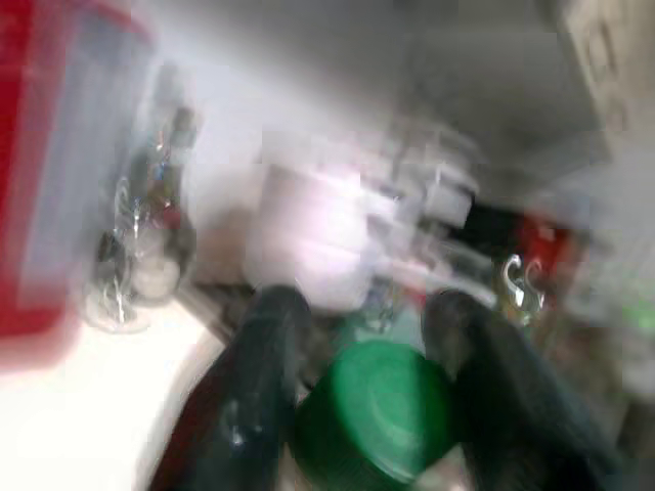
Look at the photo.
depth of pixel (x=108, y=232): 0.428 metres
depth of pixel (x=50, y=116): 0.278 metres
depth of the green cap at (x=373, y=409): 0.070 metres
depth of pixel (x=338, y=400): 0.070 metres
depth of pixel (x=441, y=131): 1.012 metres
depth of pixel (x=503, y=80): 0.930 metres
